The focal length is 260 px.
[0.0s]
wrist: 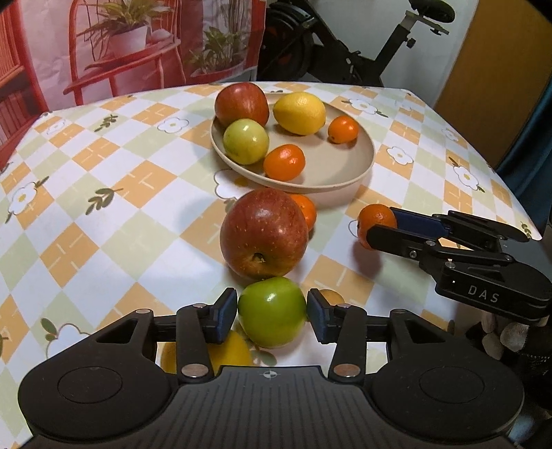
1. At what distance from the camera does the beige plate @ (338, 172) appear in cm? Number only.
28.5
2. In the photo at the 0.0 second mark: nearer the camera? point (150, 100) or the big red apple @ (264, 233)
big red apple @ (264, 233)
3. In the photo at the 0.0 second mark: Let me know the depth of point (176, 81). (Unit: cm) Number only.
82.8
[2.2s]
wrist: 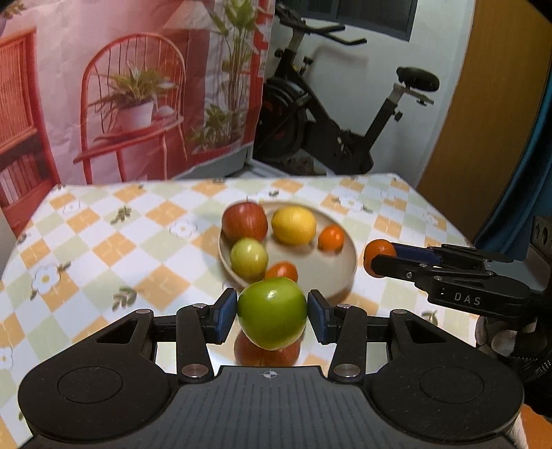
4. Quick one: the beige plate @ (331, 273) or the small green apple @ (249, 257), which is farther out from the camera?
beige plate
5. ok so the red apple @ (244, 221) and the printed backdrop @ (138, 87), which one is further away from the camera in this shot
printed backdrop
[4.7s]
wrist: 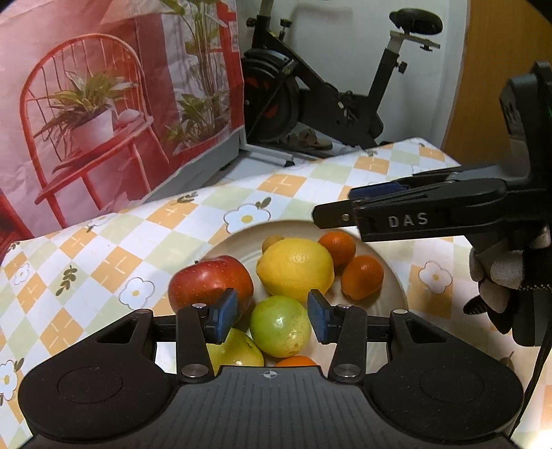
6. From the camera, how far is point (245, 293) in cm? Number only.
19.5
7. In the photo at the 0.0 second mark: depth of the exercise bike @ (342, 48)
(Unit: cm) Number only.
85.7
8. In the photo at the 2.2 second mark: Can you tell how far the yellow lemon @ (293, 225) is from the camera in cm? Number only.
35.6
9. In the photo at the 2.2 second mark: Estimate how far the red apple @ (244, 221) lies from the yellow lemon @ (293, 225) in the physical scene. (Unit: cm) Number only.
7.1
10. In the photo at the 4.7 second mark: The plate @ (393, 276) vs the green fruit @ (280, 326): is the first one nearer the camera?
Nope.
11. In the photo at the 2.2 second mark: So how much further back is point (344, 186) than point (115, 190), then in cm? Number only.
12.0
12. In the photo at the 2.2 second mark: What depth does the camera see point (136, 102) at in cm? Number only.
68.6
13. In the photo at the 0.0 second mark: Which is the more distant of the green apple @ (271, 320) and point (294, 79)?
point (294, 79)
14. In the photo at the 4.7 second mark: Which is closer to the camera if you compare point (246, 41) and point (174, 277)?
point (174, 277)
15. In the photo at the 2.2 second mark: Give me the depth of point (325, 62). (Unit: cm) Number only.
127.6
